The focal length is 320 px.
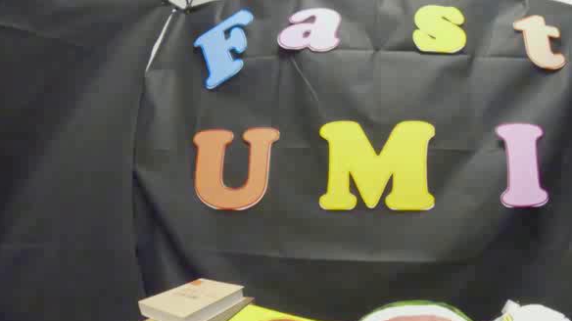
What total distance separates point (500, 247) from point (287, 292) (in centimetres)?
70.6

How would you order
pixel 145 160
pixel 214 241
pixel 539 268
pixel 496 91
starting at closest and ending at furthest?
pixel 539 268
pixel 496 91
pixel 214 241
pixel 145 160

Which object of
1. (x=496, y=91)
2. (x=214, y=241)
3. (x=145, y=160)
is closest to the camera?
(x=496, y=91)

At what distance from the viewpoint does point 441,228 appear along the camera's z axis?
0.83 metres

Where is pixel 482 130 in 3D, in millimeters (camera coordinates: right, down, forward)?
(600, -125, 850)

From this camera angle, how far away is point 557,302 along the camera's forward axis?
615mm

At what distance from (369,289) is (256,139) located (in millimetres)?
685

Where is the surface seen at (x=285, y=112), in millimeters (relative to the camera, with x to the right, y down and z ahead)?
(-9, -193, 1103)

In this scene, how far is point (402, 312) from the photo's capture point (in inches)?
22.52

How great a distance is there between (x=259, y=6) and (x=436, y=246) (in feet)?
4.38

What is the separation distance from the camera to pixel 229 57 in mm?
1257

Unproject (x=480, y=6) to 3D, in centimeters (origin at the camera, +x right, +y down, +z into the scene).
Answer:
(68.4, -75.7, 95.0)

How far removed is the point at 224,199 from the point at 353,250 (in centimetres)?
48.4

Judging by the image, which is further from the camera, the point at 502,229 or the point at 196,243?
the point at 196,243

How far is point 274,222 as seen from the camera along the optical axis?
3.340 ft

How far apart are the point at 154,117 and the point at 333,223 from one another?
903mm

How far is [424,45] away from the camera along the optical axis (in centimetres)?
97.9

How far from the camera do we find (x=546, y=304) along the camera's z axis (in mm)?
636

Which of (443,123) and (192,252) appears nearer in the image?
(443,123)

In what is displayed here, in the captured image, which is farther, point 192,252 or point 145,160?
point 145,160

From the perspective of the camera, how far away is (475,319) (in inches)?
28.92

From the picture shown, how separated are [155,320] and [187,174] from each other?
65.2 centimetres

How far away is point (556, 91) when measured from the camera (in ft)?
2.47
